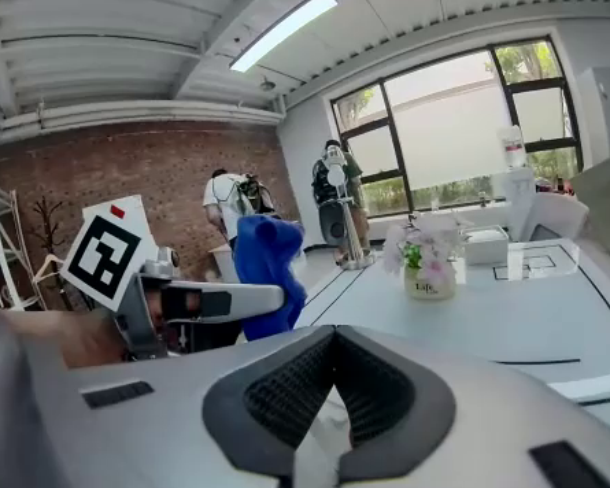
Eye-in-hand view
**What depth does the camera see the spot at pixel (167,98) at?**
Maybe 2.21 m.

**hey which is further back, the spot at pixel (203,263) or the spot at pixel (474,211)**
It's the spot at pixel (203,263).

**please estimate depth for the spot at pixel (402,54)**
That's 1.95 m.

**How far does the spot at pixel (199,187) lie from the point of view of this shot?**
Approximately 2.71 m.

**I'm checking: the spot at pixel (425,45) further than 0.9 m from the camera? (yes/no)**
yes

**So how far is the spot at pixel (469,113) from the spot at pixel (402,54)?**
About 1.25 m, straight-line.

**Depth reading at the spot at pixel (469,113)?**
Looks like 1.93 m.

